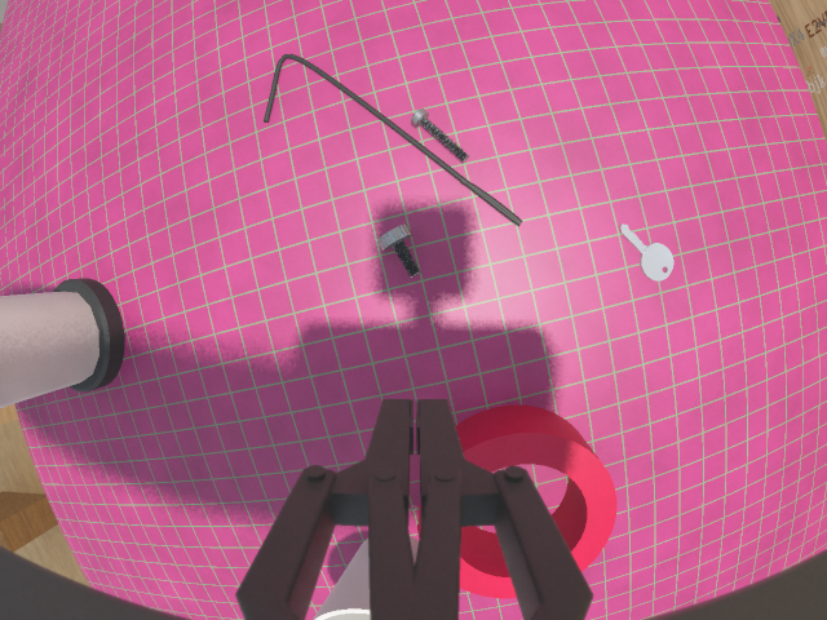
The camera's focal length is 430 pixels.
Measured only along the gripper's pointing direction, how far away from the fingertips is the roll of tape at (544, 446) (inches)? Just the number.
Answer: 2.4
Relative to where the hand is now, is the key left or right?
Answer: right
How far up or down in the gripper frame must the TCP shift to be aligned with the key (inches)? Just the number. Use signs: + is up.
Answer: 1.5
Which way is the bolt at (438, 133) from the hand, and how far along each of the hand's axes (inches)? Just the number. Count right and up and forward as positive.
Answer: 0.5, 4.2, 5.2
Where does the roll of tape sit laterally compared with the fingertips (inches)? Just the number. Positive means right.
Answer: 2.6
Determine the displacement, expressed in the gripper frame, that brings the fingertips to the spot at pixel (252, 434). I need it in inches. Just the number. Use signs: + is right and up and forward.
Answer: -4.3, -3.3, 4.8
